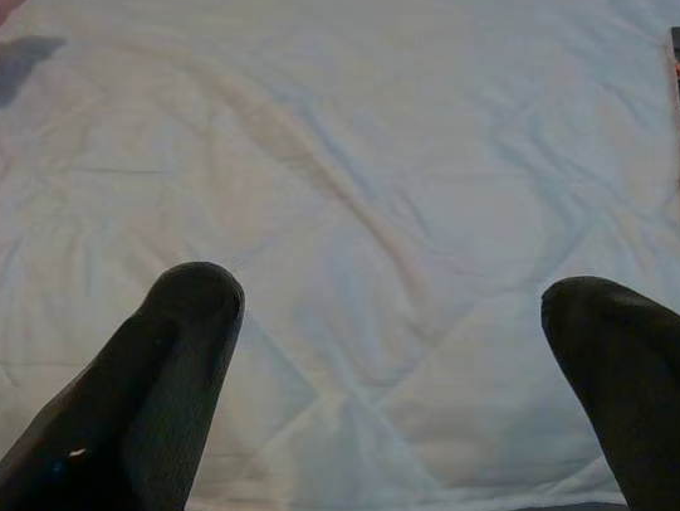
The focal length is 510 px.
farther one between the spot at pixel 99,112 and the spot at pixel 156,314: The spot at pixel 99,112.
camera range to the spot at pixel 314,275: 31.3 cm.
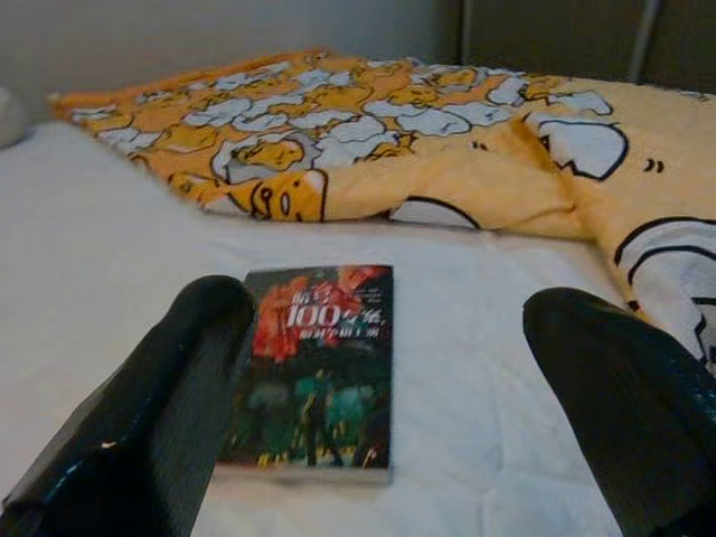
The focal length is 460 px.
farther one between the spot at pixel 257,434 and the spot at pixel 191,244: The spot at pixel 191,244.
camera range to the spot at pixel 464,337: 35.7 cm.
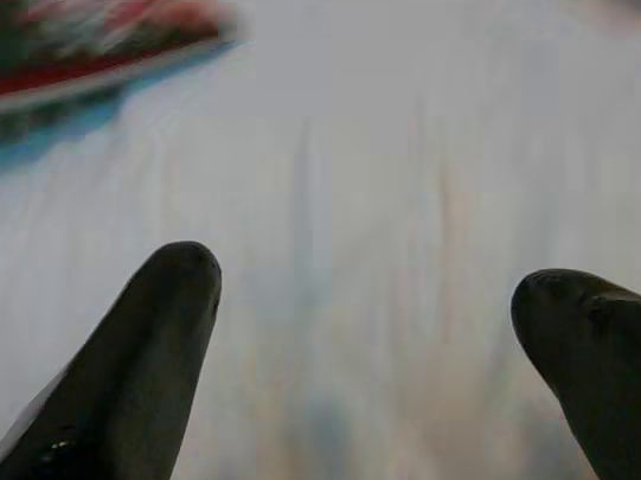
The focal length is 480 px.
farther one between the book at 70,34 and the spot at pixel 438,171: The book at 70,34.
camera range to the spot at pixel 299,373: 17.5 cm.
